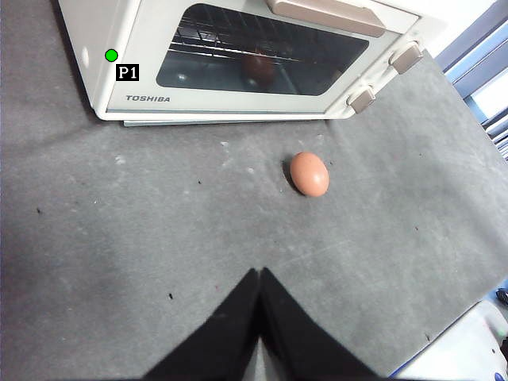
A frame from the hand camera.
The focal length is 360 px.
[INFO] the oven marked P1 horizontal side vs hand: left
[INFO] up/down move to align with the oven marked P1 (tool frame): up by 2.8 inches
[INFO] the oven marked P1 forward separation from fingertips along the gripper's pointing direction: 7.2 inches
